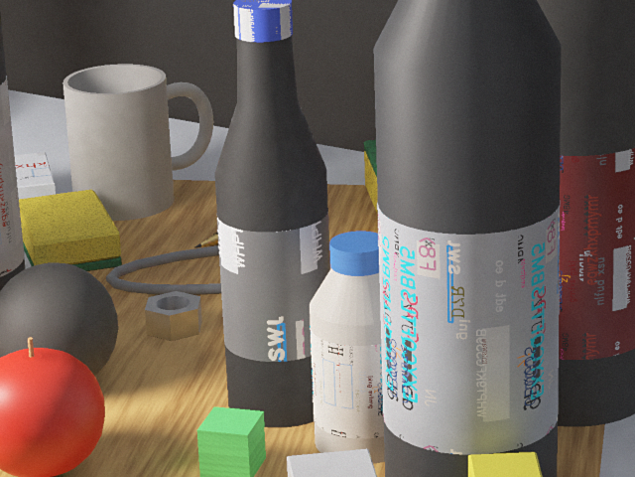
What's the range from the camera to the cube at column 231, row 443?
The distance from the camera to the cube at column 231, row 443 is 103.1 cm.
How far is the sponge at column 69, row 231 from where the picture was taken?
The sponge at column 69, row 231 is at a depth of 131.0 cm.
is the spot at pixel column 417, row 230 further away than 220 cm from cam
nope
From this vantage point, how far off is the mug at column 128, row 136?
The distance between the lens and the mug at column 128, row 136 is 137.3 cm.
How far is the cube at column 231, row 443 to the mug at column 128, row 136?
Going straight from the cube at column 231, row 443 to the mug at column 128, row 136 covers 39.4 cm.
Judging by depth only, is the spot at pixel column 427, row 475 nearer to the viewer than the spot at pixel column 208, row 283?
yep
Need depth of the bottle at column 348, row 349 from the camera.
The z-distance from the camera to the bottle at column 348, row 349 is 102.7 cm.
